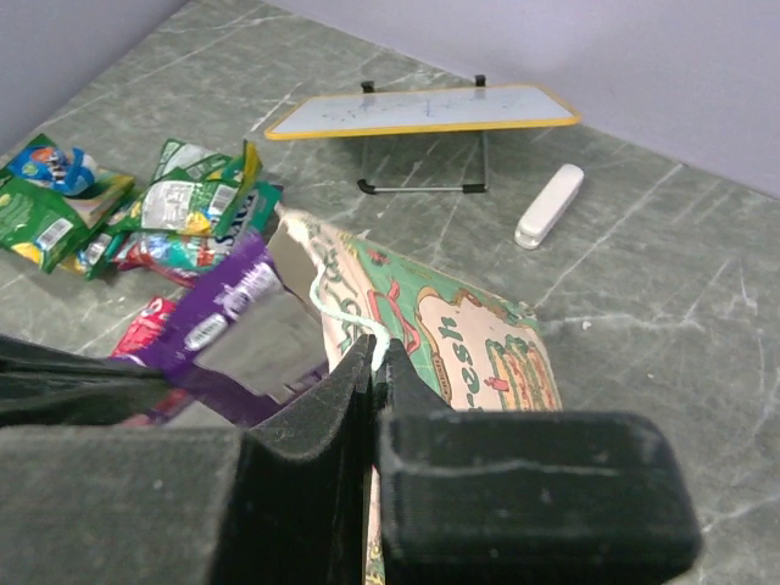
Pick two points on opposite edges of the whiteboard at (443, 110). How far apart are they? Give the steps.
Real size ≈ 29.7 cm
Edges: (282, 118), (564, 104)
Apparent size = sqrt((564 - 282)^2 + (118 - 104)^2) = 282 px
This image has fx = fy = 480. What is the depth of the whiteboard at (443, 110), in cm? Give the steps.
Depth = focal length * real size / apparent size = 480 * 29.7 / 282 = 50.6 cm
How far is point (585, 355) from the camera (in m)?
0.48
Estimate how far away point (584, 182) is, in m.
0.57
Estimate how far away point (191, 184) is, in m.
0.48
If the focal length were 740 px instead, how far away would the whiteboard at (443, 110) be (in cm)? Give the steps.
Depth = focal length * real size / apparent size = 740 * 29.7 / 282 = 77.9 cm
